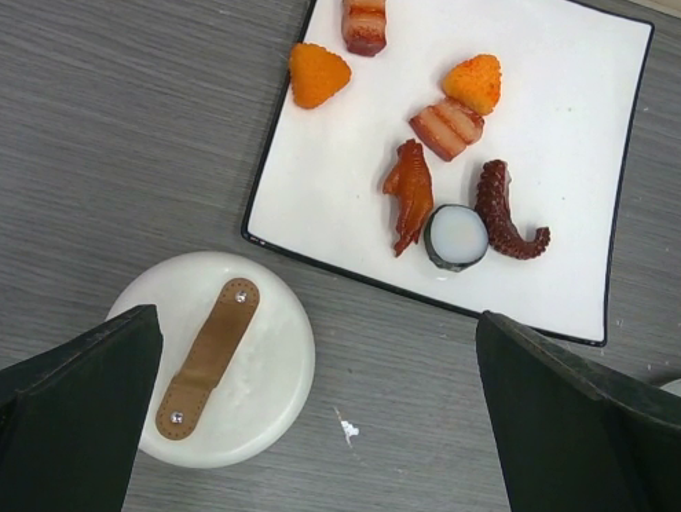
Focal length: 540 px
the tabletop at column 50, row 91 or the white lid at column 213, row 357 farther away: tabletop
the surface at column 290, row 161 z distance from camera (inches): 11.4
depth to the surface at column 354, row 247 (inches): 11.5
